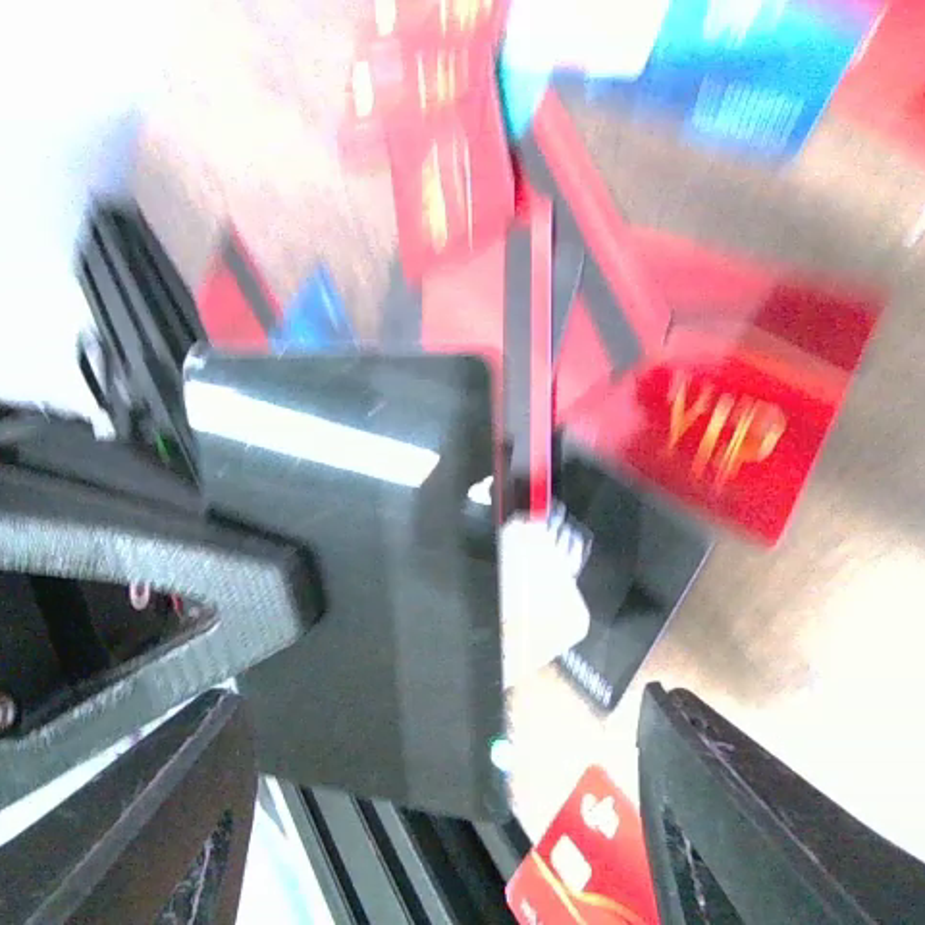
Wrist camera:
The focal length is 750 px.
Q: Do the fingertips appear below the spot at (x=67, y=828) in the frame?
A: No.
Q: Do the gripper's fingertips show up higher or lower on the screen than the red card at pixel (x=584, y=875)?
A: Higher.
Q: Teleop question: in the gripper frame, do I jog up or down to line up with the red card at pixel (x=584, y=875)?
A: Down.
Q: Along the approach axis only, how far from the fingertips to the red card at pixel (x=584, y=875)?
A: About 5.3 centimeters.
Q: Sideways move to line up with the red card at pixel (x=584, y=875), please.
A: Right by 3.5 centimeters.
